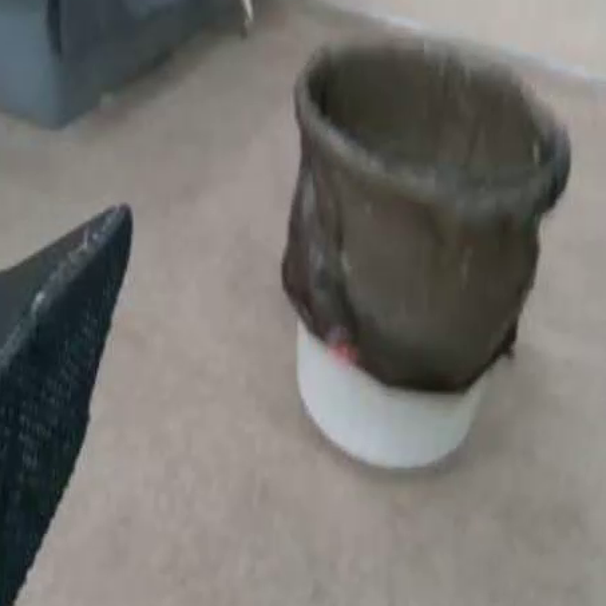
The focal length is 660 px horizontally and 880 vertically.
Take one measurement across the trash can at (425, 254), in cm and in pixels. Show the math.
Physical size ≈ 21.2 cm
Edges: (286, 245), (537, 262)
Size in the image = √((537 − 286)² + (262 − 245)²) = 252 px
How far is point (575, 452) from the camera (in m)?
0.651
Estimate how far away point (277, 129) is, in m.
1.062
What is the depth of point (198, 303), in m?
0.734
